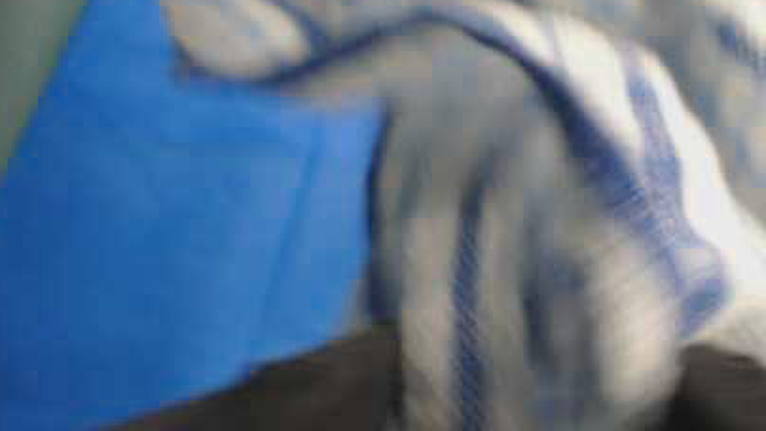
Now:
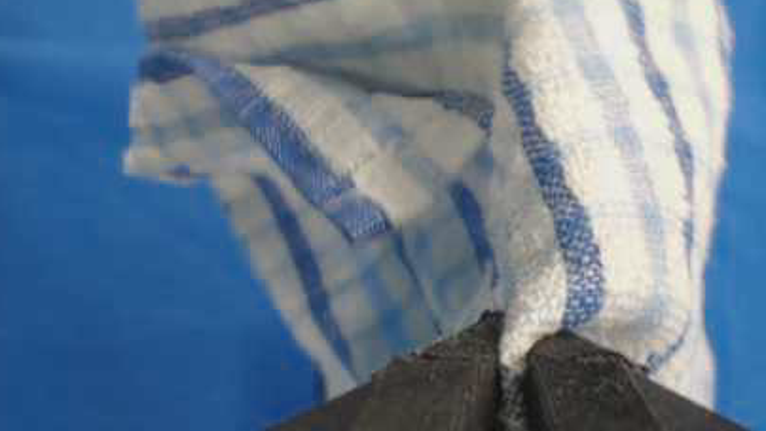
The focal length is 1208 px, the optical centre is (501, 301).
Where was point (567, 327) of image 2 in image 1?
moved
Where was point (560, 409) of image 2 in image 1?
on the gripper
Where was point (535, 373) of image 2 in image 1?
on the gripper
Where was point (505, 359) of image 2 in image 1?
moved
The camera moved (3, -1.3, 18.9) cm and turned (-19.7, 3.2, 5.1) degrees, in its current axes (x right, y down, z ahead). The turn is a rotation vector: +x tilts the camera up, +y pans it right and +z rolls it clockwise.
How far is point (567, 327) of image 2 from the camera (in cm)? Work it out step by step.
Same point in image 1: it moved, so can't triangulate
Depth by eye ≈ 13.8 cm
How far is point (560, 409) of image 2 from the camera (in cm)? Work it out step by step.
Same point in image 1: it moves with the camera, so can't triangulate
Depth by eye ≈ 11.9 cm
